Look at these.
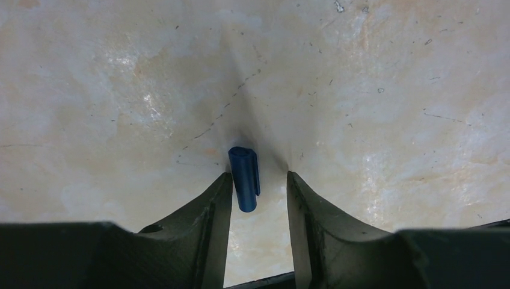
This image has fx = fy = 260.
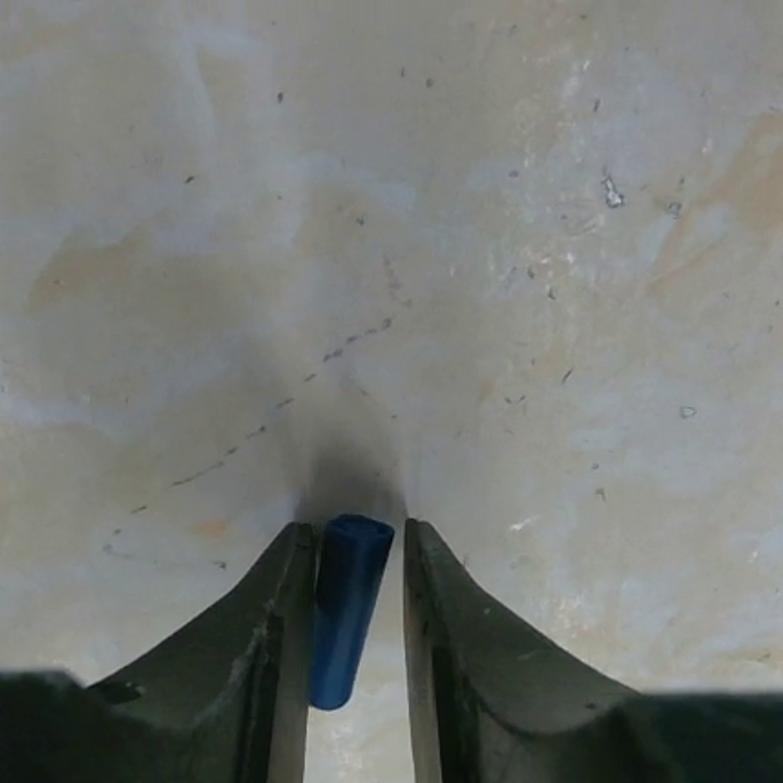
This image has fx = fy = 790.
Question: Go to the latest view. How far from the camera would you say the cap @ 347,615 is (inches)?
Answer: 6.0

